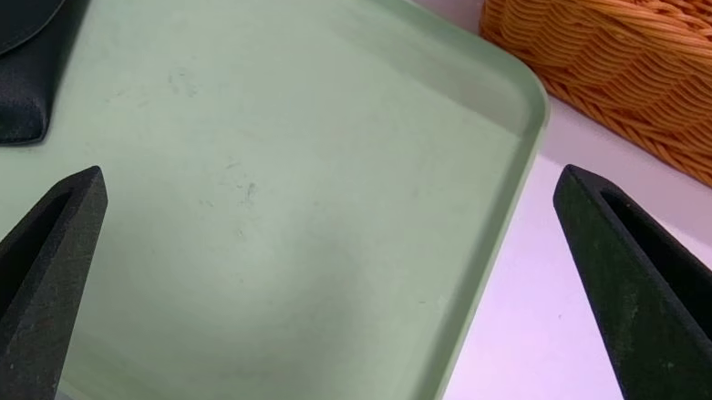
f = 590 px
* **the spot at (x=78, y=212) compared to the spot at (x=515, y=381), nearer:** the spot at (x=78, y=212)
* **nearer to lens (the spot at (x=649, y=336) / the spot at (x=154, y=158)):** the spot at (x=649, y=336)
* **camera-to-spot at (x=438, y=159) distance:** 30.2 centimeters
